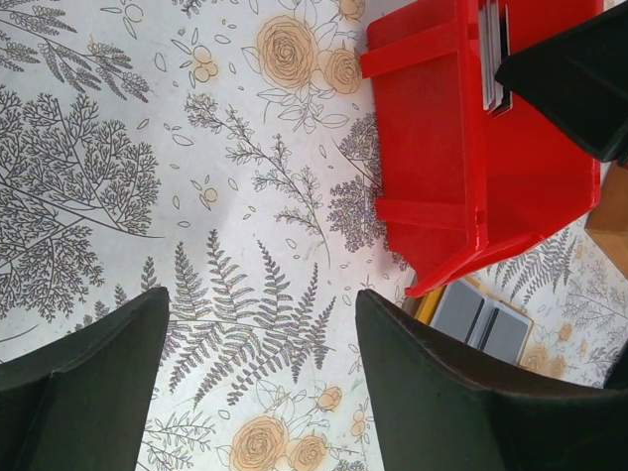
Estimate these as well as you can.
the red plastic bin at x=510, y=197 left/right from fingers	Right 17.1 cm.
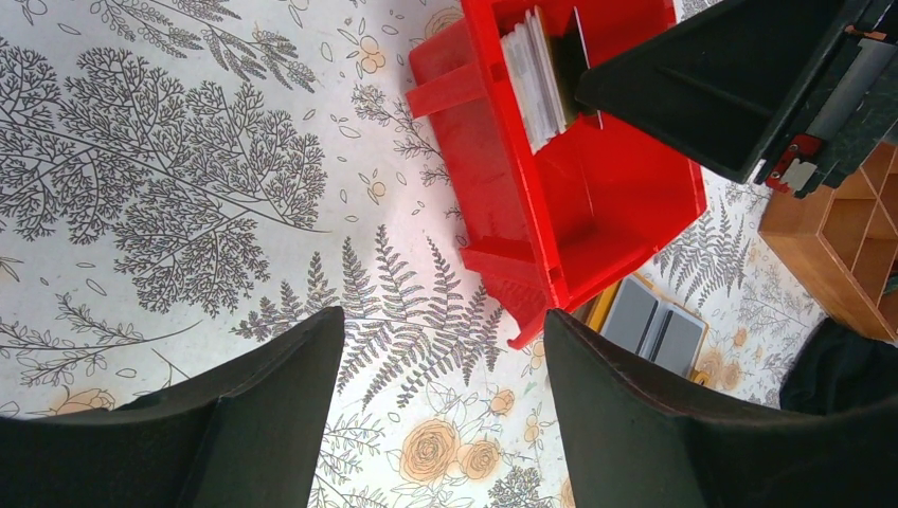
the red plastic bin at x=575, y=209 left/right from fingers	Right 8.3 cm.
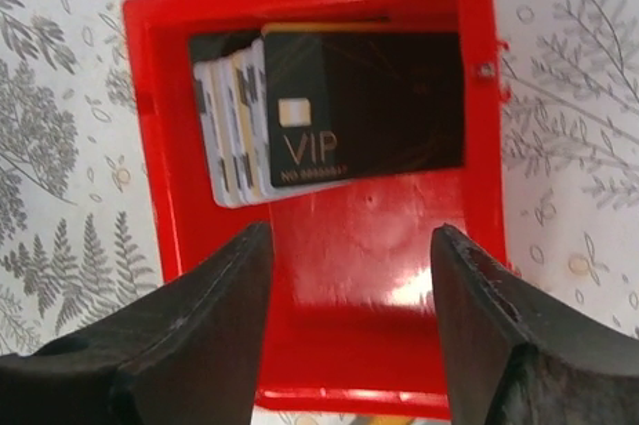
the dark card left/right from fingers	Right 0.5 cm.
